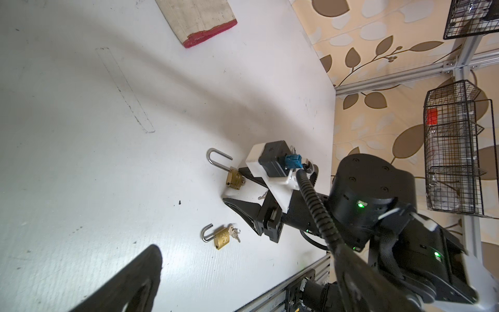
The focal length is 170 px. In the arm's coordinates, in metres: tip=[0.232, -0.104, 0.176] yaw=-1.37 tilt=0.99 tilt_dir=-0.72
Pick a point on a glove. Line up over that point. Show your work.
Glove: at (199, 21)
Going straight down, the gripper lands at: (134, 210)
Gap right in the image ~ 0.066 m
Gap up in the image ~ 0.244 m
Image right, in the arm's axes = (cos(yaw), sin(yaw)) = (cos(-1.37), sin(-1.37)) = (0.199, -0.980)
Image up, in the arm's axes = (-sin(yaw), cos(yaw)) = (0.980, 0.199)
Move = gap right * image right + gap up * image up = 0.066 * (0.199, -0.980) + 0.244 * (0.980, 0.199) = (0.252, -0.016) m
Goal = tip + move = (0.232, -0.104) + (0.252, -0.016) = (0.484, -0.120) m
Length of the move = sqrt(0.252**2 + (-0.016)**2) = 0.253 m
Already lined up (within 0.02 m)? 0.253 >= 0.02, so no
